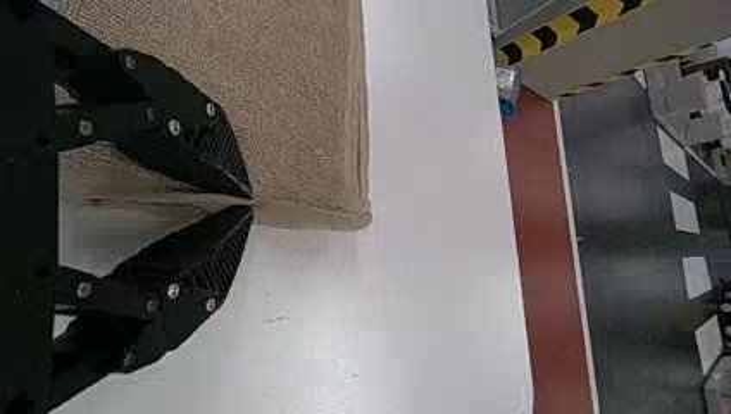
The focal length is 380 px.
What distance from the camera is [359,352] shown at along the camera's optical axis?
0.764ft

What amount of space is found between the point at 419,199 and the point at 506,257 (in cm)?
13.0

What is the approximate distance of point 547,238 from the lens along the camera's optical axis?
90.71 inches

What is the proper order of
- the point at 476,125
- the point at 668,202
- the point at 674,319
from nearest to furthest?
the point at 476,125 < the point at 674,319 < the point at 668,202

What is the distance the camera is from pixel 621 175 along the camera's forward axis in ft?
12.198

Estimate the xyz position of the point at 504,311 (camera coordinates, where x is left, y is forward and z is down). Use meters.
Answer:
(-0.124, 0.348, 0.099)

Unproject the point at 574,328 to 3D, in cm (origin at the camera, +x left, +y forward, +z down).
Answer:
(-131.0, 238.8, 79.2)

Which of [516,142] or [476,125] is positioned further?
[516,142]

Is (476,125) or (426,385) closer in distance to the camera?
(426,385)

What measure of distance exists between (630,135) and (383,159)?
5.015m

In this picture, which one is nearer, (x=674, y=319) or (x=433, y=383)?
(x=433, y=383)

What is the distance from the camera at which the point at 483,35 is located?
0.413 meters

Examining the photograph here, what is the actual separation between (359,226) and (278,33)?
129 millimetres

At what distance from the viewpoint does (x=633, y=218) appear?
377.0 cm

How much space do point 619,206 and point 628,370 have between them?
4.765 ft

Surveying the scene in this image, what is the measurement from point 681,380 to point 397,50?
5438mm

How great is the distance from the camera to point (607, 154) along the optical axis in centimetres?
352.0

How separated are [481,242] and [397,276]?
11.5cm

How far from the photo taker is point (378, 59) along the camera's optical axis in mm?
292

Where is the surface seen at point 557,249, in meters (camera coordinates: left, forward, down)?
(-1.194, 2.386, 0.281)

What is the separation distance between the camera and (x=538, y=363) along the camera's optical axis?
1997mm

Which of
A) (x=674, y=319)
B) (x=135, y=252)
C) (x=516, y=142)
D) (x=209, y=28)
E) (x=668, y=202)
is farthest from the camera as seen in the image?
(x=668, y=202)

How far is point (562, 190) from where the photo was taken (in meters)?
2.602
